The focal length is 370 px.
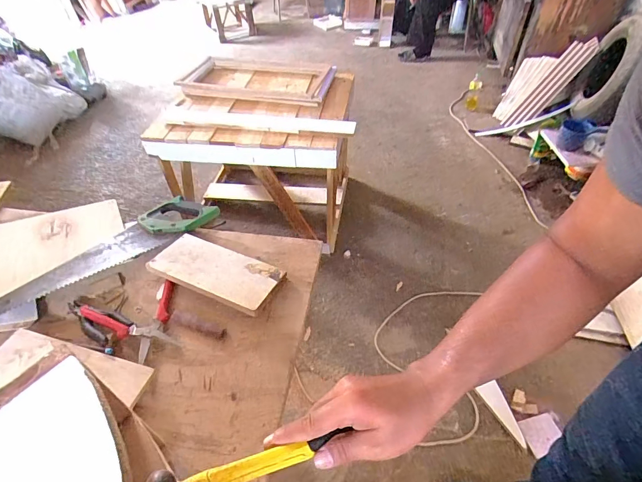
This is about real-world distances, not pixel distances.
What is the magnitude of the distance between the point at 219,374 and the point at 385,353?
934 mm

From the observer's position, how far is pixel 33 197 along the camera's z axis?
2162mm

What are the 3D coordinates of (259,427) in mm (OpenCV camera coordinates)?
(-88, 268, 535)

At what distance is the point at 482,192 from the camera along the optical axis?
1.959 m

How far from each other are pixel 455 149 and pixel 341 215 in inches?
37.03

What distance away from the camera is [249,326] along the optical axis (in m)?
0.644

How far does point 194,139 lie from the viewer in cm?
137.0

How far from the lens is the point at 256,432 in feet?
1.737

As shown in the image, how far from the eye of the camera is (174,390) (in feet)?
1.893

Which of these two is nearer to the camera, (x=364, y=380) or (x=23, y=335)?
(x=364, y=380)

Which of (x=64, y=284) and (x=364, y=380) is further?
(x=64, y=284)

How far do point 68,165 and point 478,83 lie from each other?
8.493 feet

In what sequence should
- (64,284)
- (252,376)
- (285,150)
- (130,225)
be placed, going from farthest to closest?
1. (285,150)
2. (130,225)
3. (64,284)
4. (252,376)

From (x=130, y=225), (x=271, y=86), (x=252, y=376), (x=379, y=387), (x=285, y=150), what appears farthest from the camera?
(x=271, y=86)

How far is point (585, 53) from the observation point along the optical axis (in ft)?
6.754

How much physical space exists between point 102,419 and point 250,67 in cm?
168.3

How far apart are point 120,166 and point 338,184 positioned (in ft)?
4.574

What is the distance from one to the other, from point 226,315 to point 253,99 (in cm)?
114.1

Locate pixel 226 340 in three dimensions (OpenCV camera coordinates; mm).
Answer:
(-160, 168, 630)

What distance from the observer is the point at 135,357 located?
614mm

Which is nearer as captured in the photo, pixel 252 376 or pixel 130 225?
pixel 252 376

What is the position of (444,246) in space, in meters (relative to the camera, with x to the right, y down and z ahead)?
(0.583, 0.028, 1.746)

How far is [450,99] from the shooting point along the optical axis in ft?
8.574
